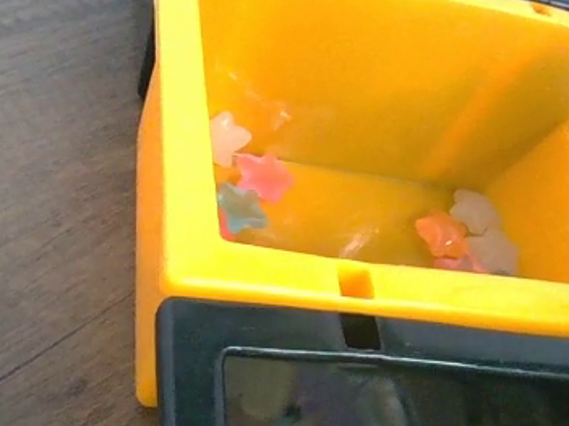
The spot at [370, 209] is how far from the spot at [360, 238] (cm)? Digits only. 1.6
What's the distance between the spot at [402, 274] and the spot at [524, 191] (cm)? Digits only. 14.4
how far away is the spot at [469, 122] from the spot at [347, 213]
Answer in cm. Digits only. 5.3
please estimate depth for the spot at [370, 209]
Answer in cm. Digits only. 24.2
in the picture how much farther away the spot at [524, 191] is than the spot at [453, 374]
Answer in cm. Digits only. 13.3
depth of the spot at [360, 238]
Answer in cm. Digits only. 23.0
